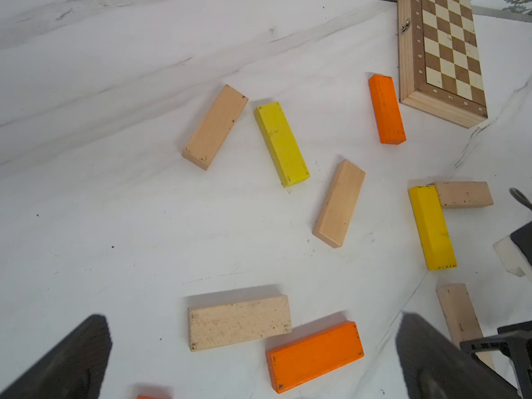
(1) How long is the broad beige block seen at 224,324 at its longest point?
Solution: 8.7cm
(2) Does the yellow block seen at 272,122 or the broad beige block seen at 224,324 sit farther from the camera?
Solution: the yellow block
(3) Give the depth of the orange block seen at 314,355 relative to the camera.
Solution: 26.7cm
